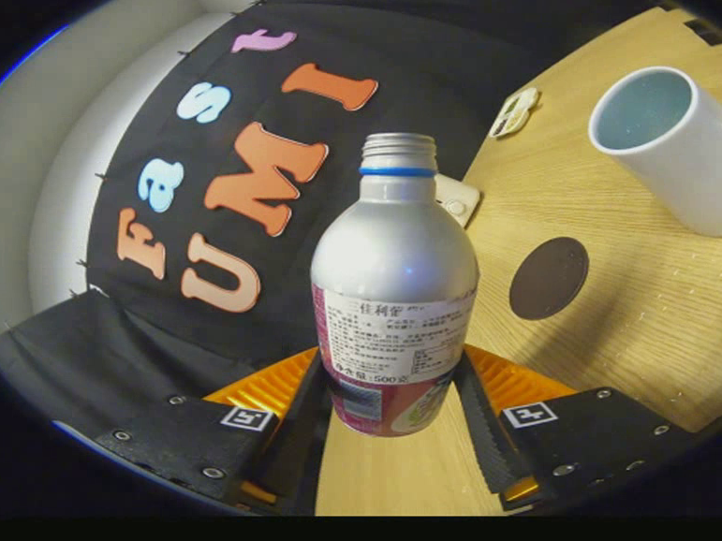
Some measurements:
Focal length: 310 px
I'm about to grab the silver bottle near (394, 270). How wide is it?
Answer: Approximately 5.7 centimeters
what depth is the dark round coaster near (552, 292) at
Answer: Approximately 21.4 centimeters
